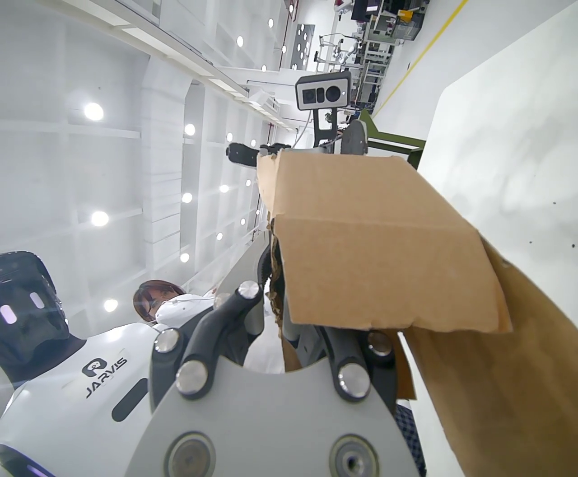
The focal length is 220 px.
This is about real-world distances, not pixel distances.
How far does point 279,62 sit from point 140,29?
3.40m

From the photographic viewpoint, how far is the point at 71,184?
2.97 m

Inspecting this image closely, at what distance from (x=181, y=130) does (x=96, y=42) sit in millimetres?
1734

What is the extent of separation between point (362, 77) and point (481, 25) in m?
2.64

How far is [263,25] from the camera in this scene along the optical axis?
4622 millimetres

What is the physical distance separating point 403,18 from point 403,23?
0.05m

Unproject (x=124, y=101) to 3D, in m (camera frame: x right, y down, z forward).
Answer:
(-2.585, -1.989, 3.273)

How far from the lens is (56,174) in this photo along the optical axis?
276.8 centimetres

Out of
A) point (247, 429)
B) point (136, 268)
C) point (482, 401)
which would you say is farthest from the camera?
point (136, 268)

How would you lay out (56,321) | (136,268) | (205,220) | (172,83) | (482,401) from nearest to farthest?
(482,401)
(56,321)
(172,83)
(136,268)
(205,220)

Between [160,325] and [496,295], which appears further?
[160,325]

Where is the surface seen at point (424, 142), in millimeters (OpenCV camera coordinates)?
(493, -295, 745)

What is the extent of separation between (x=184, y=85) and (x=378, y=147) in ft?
14.22

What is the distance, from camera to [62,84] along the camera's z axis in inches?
99.10

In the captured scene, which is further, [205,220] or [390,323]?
[205,220]

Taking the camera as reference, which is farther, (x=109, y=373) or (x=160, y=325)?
(x=160, y=325)

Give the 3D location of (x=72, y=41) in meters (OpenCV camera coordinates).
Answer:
(-2.749, -2.375, 2.413)

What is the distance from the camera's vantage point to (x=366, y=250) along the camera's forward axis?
0.238 feet

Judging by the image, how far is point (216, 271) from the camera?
19.652 feet

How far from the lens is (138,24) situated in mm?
2481

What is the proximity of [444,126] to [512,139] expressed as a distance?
224mm

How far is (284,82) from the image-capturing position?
4.15 m

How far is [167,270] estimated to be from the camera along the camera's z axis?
458.4cm
